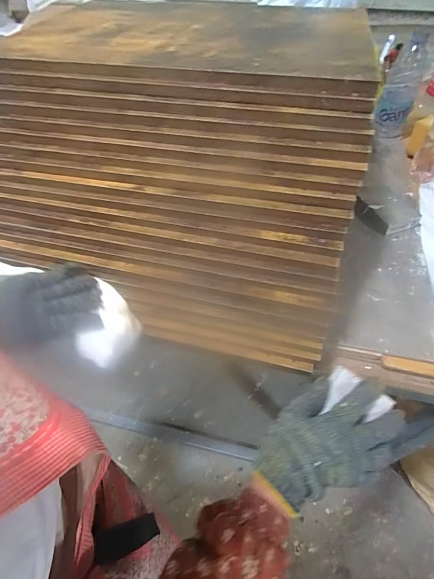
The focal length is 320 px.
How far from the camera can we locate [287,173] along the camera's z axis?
35.3 cm

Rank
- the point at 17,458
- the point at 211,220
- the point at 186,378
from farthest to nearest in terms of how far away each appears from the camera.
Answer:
1. the point at 186,378
2. the point at 211,220
3. the point at 17,458

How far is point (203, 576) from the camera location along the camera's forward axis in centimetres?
26.5

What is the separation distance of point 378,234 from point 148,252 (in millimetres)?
375

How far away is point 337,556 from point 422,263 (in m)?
0.904

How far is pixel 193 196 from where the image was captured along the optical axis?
0.384 m

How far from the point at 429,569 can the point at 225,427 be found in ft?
2.287

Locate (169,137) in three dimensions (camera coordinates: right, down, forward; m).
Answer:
(-0.052, -0.176, 0.379)

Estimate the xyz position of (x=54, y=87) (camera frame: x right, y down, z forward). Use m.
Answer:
(-0.191, -0.242, 0.405)

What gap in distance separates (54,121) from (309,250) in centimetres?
34.5

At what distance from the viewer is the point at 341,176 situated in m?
0.340

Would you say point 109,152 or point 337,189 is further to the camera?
point 109,152

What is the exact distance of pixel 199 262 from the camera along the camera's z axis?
0.393 metres

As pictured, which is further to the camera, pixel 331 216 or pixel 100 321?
pixel 100 321

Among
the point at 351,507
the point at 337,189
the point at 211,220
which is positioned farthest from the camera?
the point at 351,507

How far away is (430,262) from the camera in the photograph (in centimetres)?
49.5

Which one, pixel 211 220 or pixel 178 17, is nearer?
pixel 211 220

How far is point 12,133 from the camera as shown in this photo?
42.7 centimetres

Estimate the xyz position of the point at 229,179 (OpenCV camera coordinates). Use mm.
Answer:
(17, -126, 371)

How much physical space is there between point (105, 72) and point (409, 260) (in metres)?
0.488

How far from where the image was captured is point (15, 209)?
449mm

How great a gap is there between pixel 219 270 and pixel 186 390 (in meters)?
0.995

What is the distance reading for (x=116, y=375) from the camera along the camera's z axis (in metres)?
1.303
